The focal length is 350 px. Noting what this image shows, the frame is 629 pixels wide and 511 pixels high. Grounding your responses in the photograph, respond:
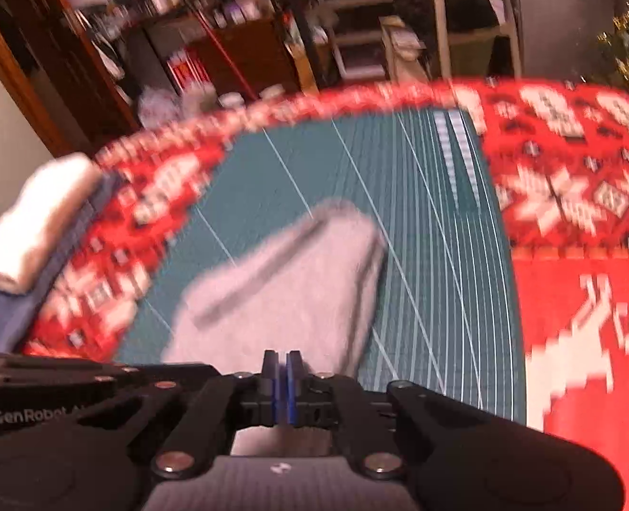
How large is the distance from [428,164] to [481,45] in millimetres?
1341

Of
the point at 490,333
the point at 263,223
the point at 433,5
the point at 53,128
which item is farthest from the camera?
the point at 53,128

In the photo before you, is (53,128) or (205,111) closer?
(53,128)

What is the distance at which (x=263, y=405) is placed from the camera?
0.086m

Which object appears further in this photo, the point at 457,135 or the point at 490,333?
the point at 457,135

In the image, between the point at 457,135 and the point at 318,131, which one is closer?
the point at 457,135

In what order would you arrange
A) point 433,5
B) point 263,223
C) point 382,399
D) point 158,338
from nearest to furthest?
point 382,399
point 158,338
point 263,223
point 433,5

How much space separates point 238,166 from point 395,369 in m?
0.298

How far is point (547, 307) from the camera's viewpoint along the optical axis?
19.5 cm

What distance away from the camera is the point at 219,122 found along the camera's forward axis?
20.42 inches

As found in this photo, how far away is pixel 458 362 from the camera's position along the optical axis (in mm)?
190

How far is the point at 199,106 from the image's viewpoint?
5.785 feet

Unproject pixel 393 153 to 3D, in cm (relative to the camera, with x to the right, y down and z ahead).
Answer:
(8.1, -10.4, 34.4)

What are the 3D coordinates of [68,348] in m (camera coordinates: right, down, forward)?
(-0.238, 0.089, 0.275)

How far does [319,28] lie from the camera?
4.846 ft

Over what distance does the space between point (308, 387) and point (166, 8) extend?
2.045 metres

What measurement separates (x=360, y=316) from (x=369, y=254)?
0.134 feet

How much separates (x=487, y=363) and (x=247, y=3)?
1851 millimetres

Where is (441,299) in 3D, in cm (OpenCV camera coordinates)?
(8.4, 2.8, 22.2)

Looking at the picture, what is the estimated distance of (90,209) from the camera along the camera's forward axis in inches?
16.19

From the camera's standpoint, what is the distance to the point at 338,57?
5.612 ft

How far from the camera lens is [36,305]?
0.312m

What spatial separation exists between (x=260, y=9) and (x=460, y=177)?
1653 mm
